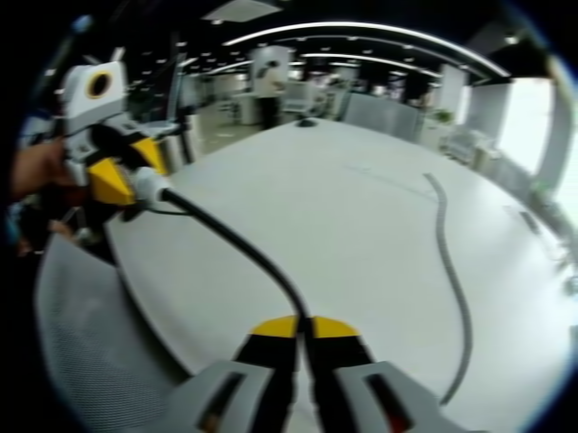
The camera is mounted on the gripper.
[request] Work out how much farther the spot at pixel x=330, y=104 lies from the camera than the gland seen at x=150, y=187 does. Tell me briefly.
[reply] 4.29 meters farther.
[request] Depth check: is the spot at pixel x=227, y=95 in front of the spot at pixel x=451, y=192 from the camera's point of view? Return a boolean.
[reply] false
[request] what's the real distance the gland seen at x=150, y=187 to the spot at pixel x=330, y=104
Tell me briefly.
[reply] Best guess: 5.44 meters.
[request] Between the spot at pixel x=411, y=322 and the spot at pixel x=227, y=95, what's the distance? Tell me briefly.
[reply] 5.98 meters or so.
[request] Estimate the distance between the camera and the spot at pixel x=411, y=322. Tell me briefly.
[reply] 0.20 meters or so.
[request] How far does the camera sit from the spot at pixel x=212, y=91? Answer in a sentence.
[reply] Its depth is about 4.05 meters.
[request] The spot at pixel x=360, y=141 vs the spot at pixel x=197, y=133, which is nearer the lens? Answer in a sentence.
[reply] The spot at pixel x=360, y=141 is the nearer one.
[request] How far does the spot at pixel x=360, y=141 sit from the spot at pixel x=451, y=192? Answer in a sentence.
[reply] I'd say 0.45 meters.
